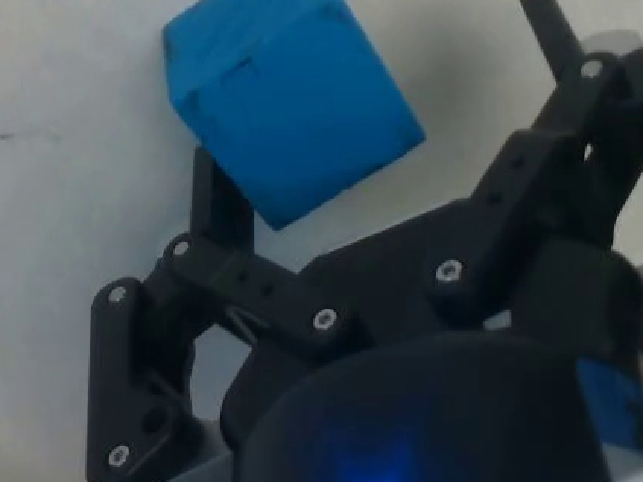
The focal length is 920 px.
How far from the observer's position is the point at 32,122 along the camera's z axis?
272 mm

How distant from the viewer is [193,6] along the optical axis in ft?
0.842

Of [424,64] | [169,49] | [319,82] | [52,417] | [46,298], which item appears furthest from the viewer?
[52,417]

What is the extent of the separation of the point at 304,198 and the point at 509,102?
3.57 inches

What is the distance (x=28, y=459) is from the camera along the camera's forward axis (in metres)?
0.344

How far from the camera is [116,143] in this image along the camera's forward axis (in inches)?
11.05

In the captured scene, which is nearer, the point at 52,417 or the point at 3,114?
the point at 3,114

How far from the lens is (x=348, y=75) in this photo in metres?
0.225

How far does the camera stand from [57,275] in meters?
0.305

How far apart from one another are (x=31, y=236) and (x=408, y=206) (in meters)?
0.126

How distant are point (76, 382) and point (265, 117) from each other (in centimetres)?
15.2

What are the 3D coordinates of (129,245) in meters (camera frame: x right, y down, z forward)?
(-0.063, 0.002, 0.303)

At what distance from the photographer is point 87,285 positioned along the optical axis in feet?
1.014

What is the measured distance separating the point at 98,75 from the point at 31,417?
0.140 m

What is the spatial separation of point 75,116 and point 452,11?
11.7cm

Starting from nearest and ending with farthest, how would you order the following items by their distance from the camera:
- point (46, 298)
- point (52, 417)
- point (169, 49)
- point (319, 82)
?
point (319, 82), point (169, 49), point (46, 298), point (52, 417)

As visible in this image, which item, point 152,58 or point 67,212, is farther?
point 67,212

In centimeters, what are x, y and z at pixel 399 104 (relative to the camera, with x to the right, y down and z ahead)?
(1.9, -3.4, 23.3)

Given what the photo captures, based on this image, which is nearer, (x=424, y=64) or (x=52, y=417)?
(x=424, y=64)

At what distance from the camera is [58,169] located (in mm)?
282

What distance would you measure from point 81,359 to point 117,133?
0.304 ft

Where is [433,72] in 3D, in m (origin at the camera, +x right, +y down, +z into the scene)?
(0.035, -0.052, 0.288)

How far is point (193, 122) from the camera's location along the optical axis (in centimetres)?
22.5
